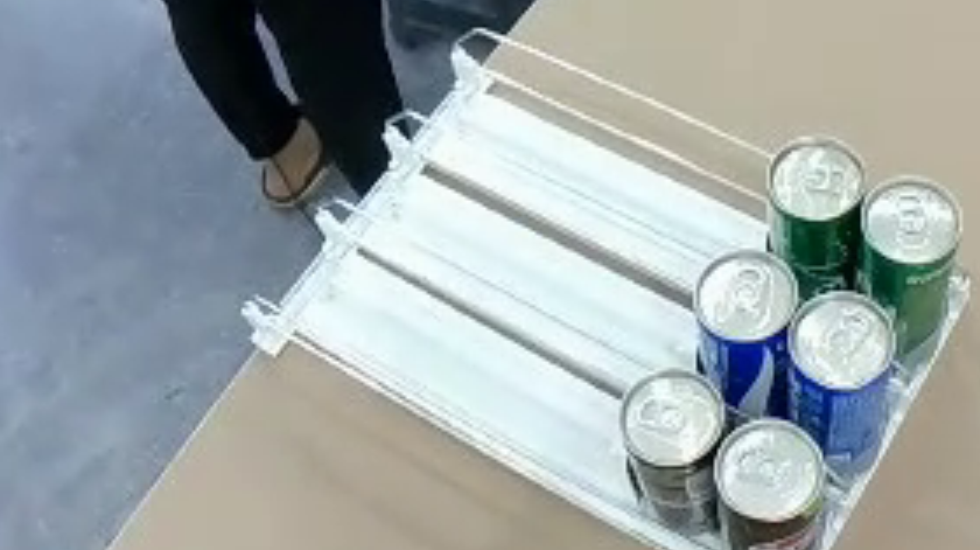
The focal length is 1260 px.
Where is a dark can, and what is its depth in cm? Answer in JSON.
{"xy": [768, 460], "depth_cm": 58.8}
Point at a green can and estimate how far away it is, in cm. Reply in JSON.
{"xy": [915, 222], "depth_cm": 62.7}
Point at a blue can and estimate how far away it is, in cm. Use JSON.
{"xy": [845, 334], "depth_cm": 59.8}
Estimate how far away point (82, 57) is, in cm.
213.1
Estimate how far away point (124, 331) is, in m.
1.845
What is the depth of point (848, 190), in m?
0.640
